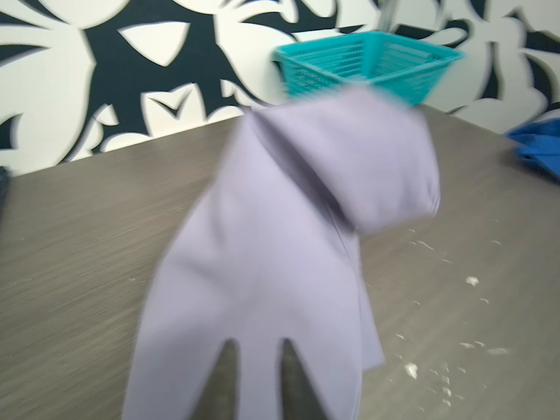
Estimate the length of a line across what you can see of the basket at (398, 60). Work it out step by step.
Physical span ≈ 37.1 cm
Edges: (277, 60), (444, 71)
Span in pixels = √((444 - 277)² + (71 - 60)²) = 167 px
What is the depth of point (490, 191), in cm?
39.8
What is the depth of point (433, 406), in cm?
20.9
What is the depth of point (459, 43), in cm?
57.4
